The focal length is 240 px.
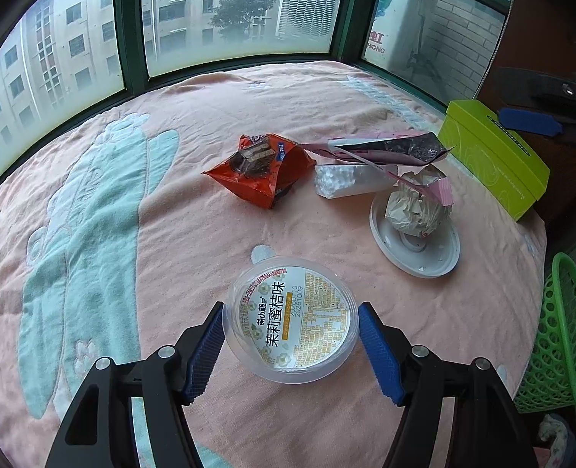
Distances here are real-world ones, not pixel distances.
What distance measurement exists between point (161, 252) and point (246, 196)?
8.4cm

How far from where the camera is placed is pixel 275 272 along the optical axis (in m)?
0.124

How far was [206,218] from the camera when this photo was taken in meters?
0.191

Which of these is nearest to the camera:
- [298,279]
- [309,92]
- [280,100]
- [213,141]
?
[298,279]

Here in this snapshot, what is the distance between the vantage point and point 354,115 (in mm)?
326

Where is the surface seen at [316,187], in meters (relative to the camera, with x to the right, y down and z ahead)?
(0.027, -0.045, 0.221)

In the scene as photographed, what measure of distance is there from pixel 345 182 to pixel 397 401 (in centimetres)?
15.1

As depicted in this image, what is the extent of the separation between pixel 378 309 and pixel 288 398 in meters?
0.089

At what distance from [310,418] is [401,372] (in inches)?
3.37

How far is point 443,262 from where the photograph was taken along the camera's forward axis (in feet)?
0.575

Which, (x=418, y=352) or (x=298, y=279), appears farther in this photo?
(x=298, y=279)

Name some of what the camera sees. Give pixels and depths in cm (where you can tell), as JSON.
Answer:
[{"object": "white plate", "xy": [433, 261], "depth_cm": 18.0}, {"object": "clear plastic jelly cup", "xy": [290, 322]}, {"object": "pink blanket", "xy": [177, 254], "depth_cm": 16.9}, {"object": "green mesh basket", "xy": [563, 338]}, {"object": "crumpled paper ball", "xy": [414, 212], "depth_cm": 15.5}, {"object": "pink foil wrapper", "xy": [387, 147], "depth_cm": 16.0}]

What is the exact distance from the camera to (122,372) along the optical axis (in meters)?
0.060

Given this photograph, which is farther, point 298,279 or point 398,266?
point 398,266

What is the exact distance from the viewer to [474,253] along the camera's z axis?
19.6cm

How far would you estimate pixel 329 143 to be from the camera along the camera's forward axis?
0.180 m

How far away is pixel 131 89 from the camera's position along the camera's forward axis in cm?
34.9

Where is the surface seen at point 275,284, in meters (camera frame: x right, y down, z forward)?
(-0.006, 0.026, 0.120)
